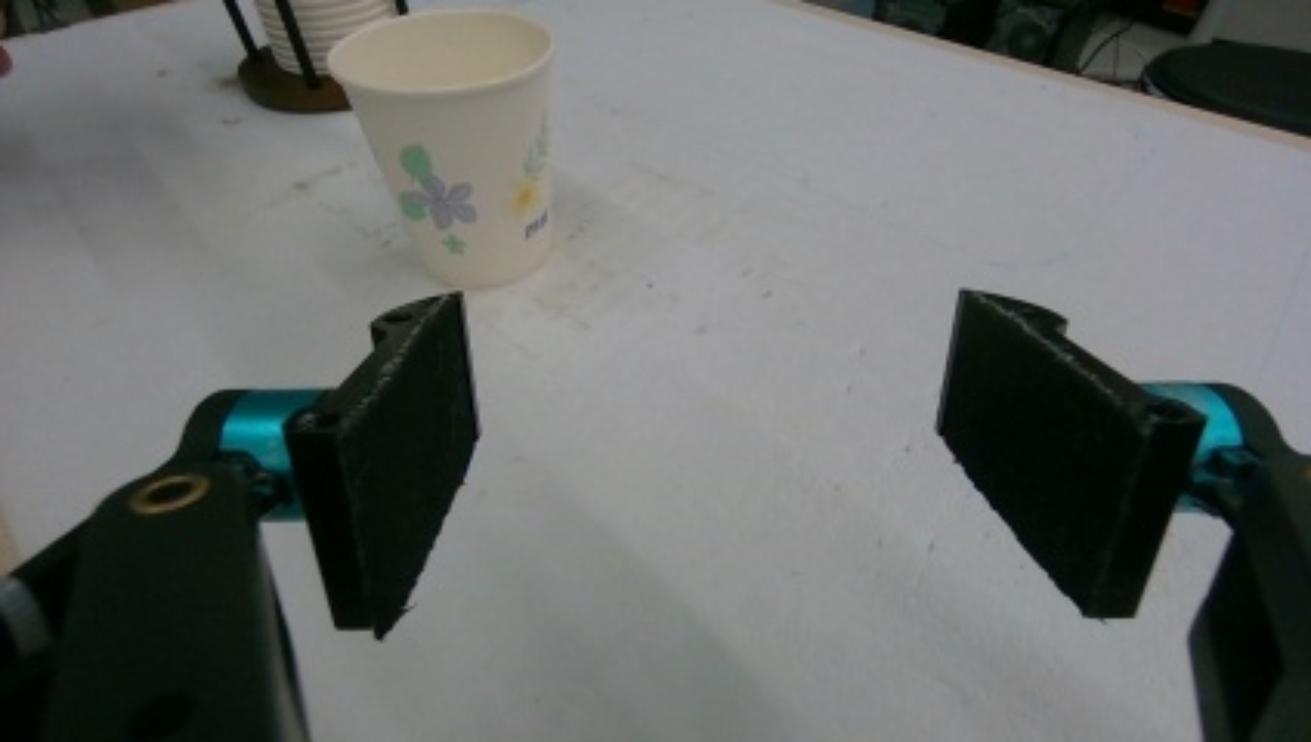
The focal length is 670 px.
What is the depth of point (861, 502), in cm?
18.9
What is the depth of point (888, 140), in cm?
34.0
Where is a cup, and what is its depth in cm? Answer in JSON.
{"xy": [443, 69], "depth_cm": 24.7}
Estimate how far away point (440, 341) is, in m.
0.103
